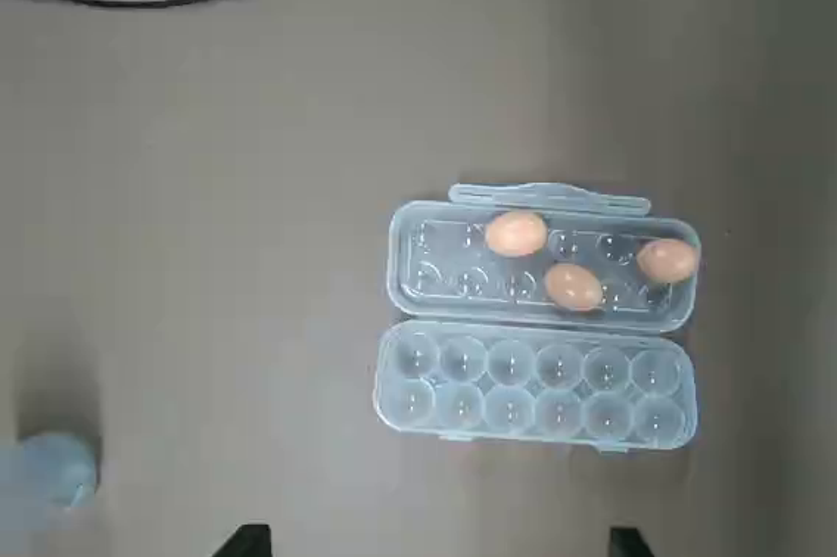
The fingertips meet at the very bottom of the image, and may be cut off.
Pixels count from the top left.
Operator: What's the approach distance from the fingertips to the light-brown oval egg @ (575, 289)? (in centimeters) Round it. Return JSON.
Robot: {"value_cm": 40}
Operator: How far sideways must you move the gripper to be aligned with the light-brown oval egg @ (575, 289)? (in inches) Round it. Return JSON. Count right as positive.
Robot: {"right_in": 4}
